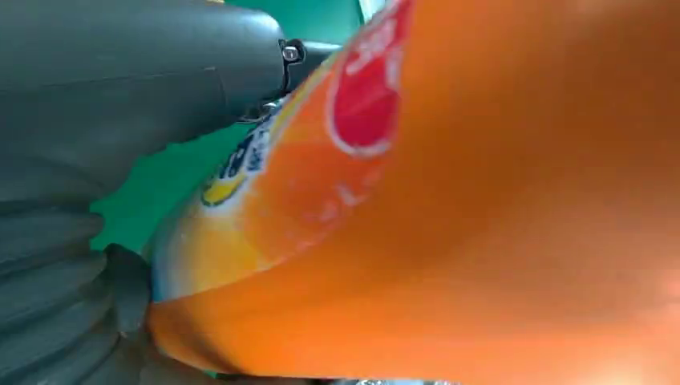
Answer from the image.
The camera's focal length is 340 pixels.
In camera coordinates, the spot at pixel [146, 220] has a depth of 0.317 metres.
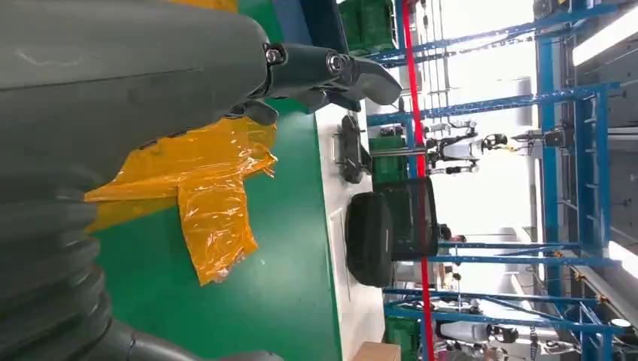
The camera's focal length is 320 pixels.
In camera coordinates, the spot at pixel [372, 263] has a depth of 0.874 metres.
